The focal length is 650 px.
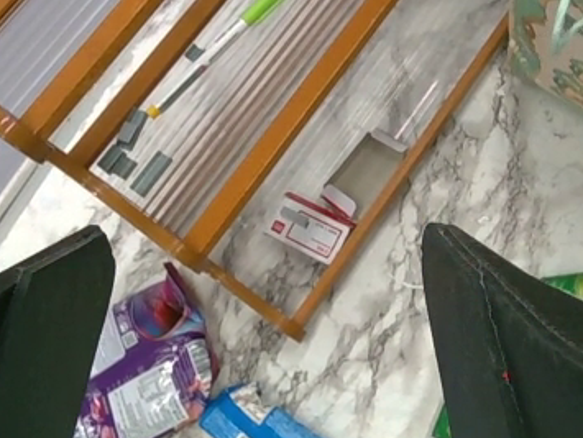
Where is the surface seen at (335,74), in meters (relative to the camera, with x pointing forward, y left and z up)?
(0.441, -0.031, 0.101)

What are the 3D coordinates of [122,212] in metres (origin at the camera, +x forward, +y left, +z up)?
(0.432, 0.113, 0.005)

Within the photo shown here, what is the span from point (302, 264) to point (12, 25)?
12.15 inches

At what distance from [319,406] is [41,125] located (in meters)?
0.321

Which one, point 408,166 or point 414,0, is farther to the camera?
point 414,0

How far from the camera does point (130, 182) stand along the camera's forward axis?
18.11 inches

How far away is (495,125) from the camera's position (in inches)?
22.10

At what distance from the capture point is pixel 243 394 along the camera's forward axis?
526 millimetres

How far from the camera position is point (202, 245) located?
42.1 cm

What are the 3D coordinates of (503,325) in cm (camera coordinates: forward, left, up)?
(9.5, -3.1, -1.5)

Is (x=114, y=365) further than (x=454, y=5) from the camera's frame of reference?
No

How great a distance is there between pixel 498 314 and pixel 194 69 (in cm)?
40.8

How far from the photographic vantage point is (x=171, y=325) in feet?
1.826

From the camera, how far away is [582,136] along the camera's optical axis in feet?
1.759

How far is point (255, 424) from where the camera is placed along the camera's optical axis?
0.513 metres

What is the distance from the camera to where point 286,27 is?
47.2 centimetres

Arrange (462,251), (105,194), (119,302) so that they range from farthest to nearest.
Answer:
(119,302) → (105,194) → (462,251)

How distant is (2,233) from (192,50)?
1.089 feet

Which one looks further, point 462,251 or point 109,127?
point 109,127

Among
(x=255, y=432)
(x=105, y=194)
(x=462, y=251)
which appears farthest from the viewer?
(x=255, y=432)

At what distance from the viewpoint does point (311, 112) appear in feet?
1.442

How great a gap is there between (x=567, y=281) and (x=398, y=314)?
133 millimetres

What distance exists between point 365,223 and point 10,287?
44.6 centimetres
